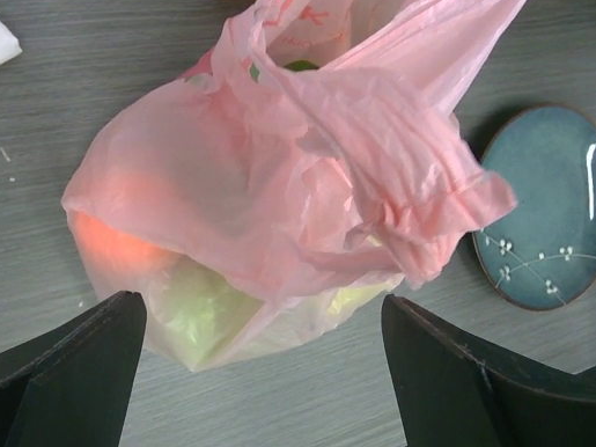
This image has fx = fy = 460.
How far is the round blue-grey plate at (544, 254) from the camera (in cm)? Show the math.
Real size ≈ 21.0 cm
Edges: (536, 310), (560, 106)
Size in pixels = √((560 − 536)² + (310 − 106)²) = 205 px
Depth = focal length × real size / size in pixels = 460 × 21.0 / 205 = 47.1 cm
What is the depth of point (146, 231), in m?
0.271
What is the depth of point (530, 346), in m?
0.504
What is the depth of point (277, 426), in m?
0.405
